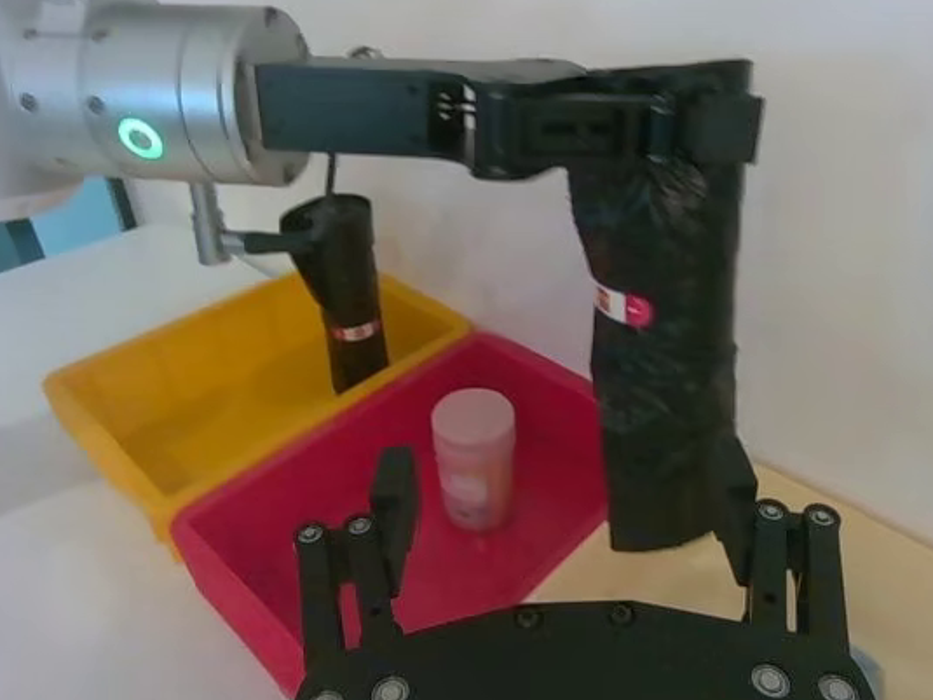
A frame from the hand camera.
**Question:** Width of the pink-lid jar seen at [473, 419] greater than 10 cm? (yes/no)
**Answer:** No

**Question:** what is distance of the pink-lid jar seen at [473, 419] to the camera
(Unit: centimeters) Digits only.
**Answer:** 40.6

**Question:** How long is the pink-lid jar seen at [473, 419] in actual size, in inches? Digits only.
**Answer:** 3.5

